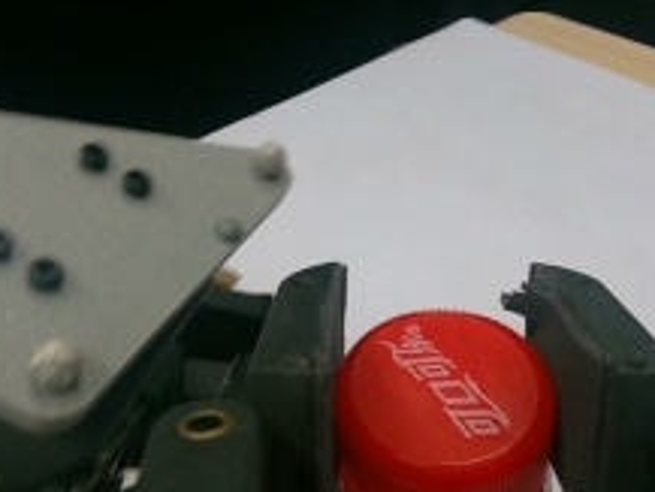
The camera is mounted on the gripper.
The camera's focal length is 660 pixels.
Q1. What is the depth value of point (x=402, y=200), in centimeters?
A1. around 43.6 cm

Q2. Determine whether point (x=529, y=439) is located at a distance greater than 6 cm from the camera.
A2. yes

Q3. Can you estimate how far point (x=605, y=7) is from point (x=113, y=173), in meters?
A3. around 1.726 m

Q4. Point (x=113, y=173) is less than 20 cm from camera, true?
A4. yes

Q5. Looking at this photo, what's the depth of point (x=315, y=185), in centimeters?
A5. around 46.2 cm

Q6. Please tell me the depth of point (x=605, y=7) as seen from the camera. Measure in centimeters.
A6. around 157.9 cm

